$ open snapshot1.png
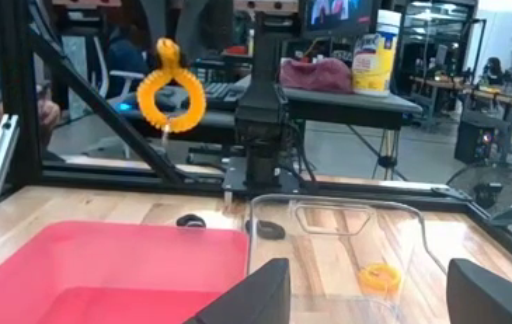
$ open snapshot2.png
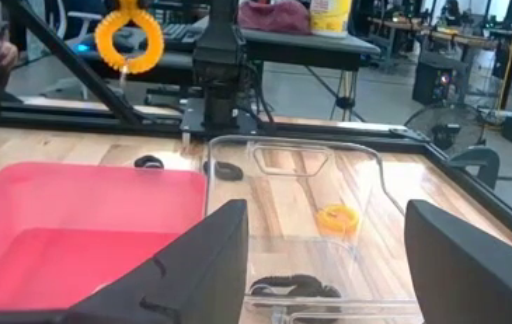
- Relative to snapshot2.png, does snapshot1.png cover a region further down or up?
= up
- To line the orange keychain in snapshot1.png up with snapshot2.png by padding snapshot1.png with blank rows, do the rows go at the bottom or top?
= bottom
